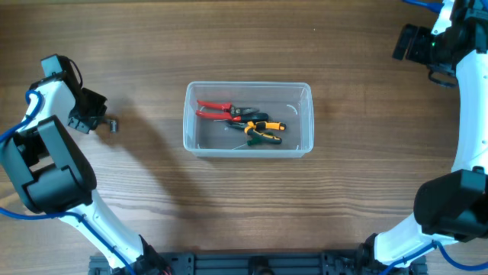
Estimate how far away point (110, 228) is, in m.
0.600
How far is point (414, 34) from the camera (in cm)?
67.4
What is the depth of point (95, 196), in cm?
56.4
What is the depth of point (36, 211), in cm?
51.2
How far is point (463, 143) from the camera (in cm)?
46.9
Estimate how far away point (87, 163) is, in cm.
54.9
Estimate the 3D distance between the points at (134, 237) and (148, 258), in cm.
5.1
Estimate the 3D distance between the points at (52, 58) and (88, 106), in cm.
12.5
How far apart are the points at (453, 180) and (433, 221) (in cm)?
7.2
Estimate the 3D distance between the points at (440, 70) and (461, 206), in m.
0.336
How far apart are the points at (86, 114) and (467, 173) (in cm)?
75.5
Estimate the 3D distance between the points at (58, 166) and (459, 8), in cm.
67.0
